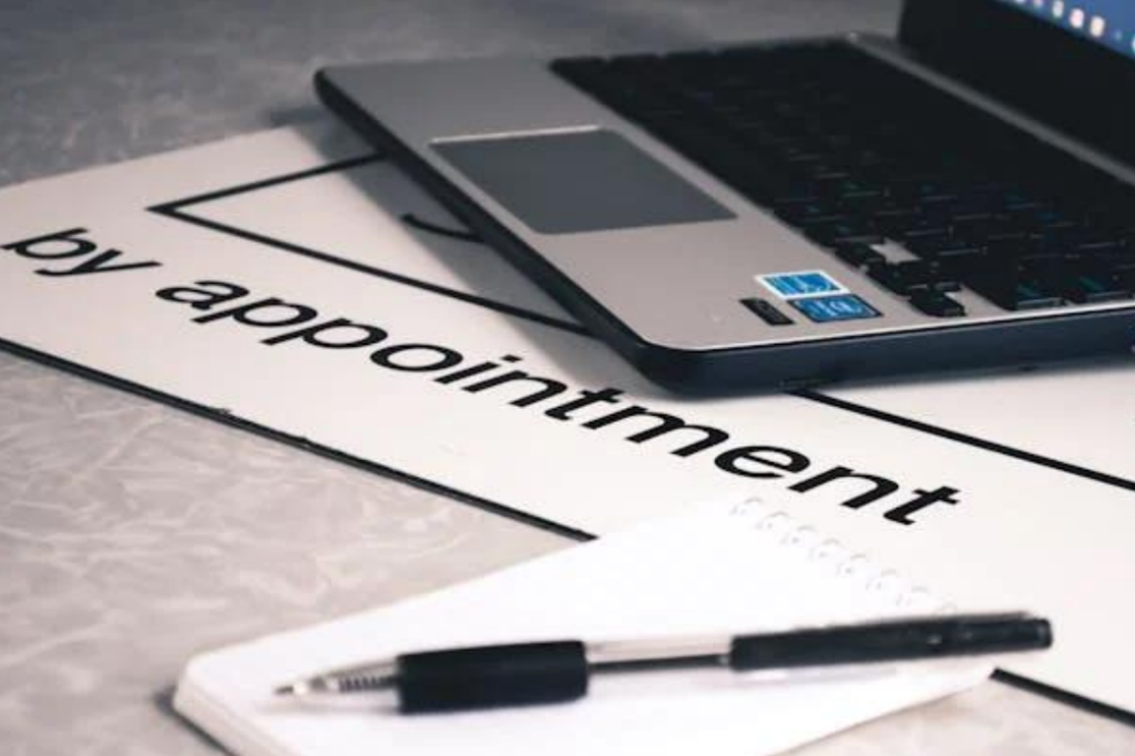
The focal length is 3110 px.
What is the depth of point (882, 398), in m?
0.678
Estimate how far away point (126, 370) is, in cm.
67.6
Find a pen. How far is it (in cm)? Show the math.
Location: (600, 659)
Edge pixels: (276, 693), (1047, 630)
Span in the image = √((1047 - 276)² + (693 - 630)²) = 774 px
True span ≈ 13.6 cm
Depth = focal length · true span / span in the image = 3110 · 13.6 / 774 = 54.6 cm
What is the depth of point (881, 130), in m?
0.810
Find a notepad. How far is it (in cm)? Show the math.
Location: (595, 608)
Edge pixels: (175, 698), (941, 608)
Span in the image = √((941 - 175)² + (698 - 608)²) = 771 px
True span ≈ 13.7 cm
Depth = focal length · true span / span in the image = 3110 · 13.7 / 771 = 55.3 cm
